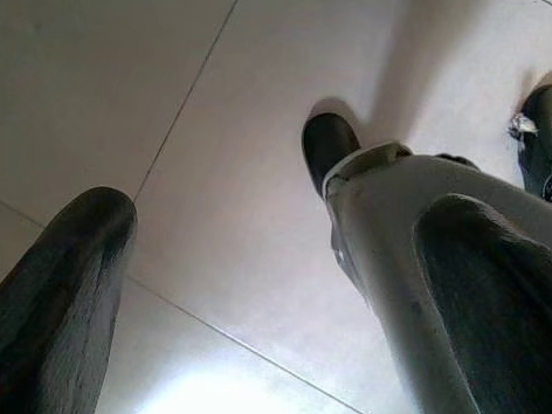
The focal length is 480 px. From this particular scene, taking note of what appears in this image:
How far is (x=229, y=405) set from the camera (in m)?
0.694

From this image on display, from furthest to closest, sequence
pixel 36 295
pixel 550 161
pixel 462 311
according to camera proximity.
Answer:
pixel 550 161 → pixel 462 311 → pixel 36 295

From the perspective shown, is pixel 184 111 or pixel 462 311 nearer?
pixel 462 311

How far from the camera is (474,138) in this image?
60.2 cm

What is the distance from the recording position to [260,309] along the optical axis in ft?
2.153

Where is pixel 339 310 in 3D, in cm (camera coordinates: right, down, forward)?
(8.6, 14.0, 65.8)

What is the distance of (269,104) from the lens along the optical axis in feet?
1.928

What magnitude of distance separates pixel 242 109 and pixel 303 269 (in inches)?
8.89

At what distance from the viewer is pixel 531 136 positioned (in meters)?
0.584

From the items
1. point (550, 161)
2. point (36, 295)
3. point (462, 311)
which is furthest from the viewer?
point (550, 161)

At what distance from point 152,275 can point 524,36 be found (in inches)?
21.93

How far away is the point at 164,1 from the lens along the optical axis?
55.8cm

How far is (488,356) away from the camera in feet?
0.266

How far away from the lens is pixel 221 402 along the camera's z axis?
0.694 meters

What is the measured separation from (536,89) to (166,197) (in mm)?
477

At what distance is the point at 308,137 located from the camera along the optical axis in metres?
0.587

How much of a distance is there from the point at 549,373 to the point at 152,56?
1.917ft

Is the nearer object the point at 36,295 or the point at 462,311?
the point at 36,295

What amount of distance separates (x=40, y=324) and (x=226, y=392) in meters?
0.680

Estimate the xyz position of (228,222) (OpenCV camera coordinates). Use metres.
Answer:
(-0.063, 0.020, 0.626)

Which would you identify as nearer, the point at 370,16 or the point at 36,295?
the point at 36,295

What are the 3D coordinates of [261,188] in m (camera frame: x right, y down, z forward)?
(-0.020, -0.024, 0.613)
